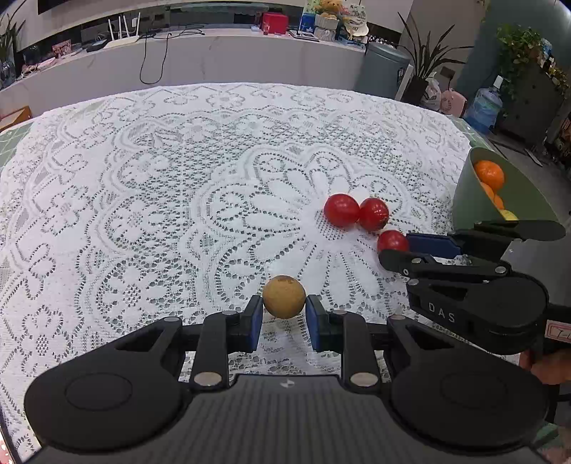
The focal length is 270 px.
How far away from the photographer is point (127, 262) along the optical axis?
0.19 m

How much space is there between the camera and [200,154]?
0.28 meters

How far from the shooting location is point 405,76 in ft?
4.62

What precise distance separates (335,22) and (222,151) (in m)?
1.53

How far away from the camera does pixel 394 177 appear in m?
0.31

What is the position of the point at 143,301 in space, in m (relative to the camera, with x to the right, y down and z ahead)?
(-0.105, 0.046, 0.172)

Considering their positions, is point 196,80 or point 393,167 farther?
point 196,80

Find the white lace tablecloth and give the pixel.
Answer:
(178, 178)

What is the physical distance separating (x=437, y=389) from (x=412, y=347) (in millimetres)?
22

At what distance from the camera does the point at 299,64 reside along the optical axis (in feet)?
4.21

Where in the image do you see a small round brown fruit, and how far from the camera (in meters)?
(284, 296), 0.149 meters

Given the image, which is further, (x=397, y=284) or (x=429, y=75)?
(x=429, y=75)

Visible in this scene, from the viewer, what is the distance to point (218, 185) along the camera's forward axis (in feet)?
0.82

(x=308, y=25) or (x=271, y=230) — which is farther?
(x=308, y=25)

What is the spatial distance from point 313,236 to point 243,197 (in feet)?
0.25

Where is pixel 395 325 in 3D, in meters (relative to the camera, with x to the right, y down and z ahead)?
(0.040, 0.032, 0.090)

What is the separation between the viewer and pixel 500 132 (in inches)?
75.72

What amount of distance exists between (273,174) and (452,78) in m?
2.48

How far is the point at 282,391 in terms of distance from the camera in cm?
5.7
